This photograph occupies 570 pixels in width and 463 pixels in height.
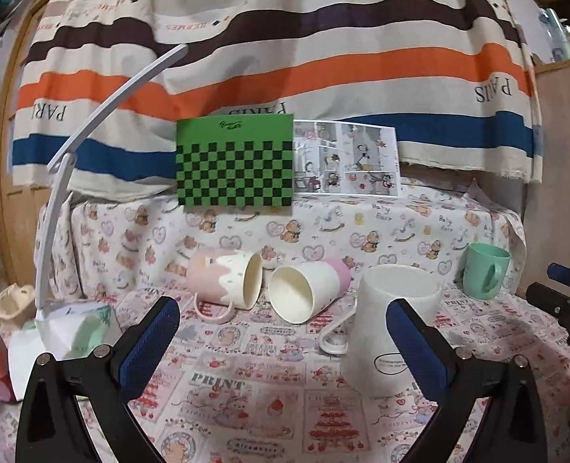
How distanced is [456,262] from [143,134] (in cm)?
63.2

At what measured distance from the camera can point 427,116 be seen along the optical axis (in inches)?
15.39

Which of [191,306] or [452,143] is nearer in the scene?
[191,306]

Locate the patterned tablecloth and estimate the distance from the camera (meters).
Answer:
(266,400), 0.184 meters

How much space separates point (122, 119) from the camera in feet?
1.092

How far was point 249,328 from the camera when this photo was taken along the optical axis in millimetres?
297

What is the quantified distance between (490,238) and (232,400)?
52.6cm

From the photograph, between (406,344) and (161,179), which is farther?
(161,179)

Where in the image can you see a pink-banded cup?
[306,287]

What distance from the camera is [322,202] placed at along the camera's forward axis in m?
0.380

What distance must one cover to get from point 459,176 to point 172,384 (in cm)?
67.6

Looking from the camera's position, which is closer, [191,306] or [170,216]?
[191,306]

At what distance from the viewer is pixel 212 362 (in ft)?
0.751

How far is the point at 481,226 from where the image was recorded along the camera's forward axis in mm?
371

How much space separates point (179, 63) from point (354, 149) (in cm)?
38.6

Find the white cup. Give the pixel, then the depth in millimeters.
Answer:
[372,327], 180 millimeters

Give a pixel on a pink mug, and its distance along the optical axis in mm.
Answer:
(224, 281), 306 mm

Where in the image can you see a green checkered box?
(236, 163)

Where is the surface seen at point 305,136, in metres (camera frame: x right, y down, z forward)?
(0.041, -0.187, 0.459)

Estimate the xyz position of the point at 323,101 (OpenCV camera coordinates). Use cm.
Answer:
(7.9, -26.3, 44.6)

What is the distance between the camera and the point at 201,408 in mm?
166

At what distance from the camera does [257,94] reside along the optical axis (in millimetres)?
413
